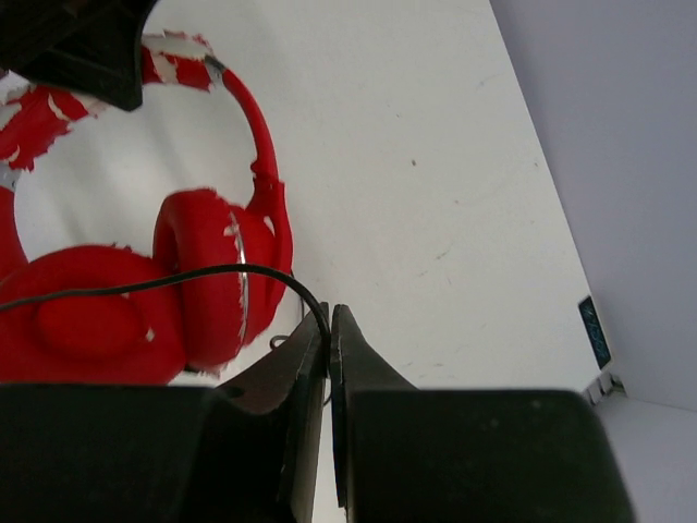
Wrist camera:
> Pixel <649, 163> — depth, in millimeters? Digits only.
493
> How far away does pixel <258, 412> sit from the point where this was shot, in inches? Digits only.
1.7
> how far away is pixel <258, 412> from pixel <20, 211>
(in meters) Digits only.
0.376
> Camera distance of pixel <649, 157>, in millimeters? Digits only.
491
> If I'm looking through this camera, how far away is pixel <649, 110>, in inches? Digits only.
18.5
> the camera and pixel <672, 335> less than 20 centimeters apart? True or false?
False.
